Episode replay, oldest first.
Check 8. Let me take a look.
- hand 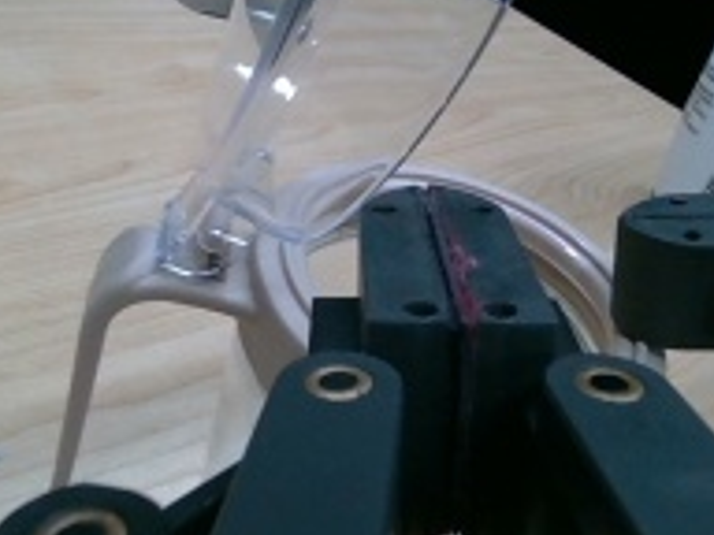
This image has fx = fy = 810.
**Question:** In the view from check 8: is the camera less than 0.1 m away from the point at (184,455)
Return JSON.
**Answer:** {"estimate": false}

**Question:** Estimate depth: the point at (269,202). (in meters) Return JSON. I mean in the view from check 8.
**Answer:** {"estimate_m": 0.115}

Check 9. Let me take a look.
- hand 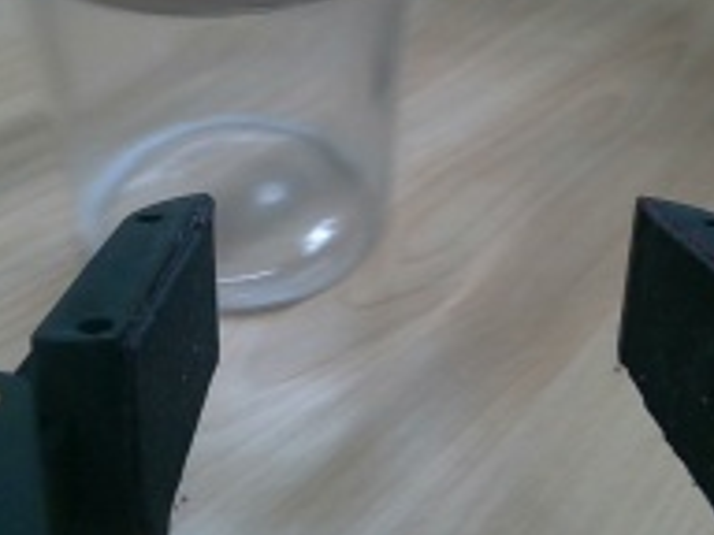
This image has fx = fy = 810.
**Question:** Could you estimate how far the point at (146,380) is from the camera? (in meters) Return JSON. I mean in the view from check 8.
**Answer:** {"estimate_m": 0.234}

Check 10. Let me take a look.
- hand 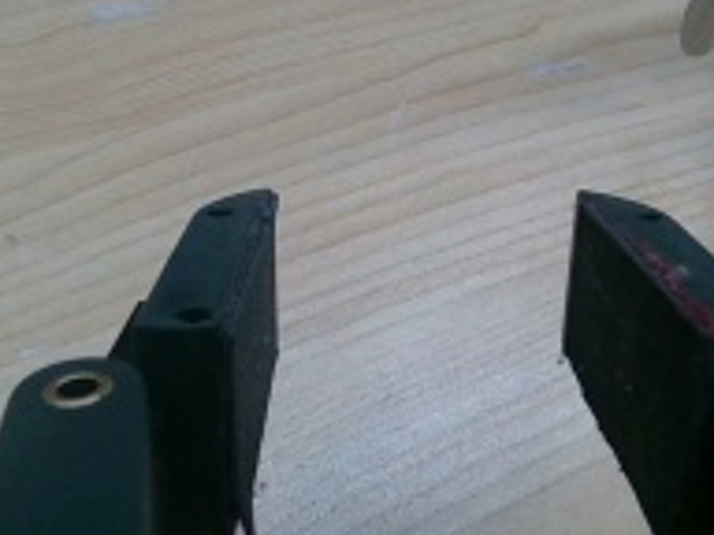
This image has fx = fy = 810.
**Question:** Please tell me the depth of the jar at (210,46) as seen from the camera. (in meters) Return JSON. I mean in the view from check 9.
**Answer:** {"estimate_m": 0.137}

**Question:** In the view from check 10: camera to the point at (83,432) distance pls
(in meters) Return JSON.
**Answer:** {"estimate_m": 0.064}

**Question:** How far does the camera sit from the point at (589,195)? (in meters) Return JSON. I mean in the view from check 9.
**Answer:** {"estimate_m": 0.221}

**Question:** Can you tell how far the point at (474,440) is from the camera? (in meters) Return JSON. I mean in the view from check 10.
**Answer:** {"estimate_m": 0.143}

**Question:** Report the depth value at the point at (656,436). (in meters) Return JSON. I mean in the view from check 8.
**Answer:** {"estimate_m": 0.065}

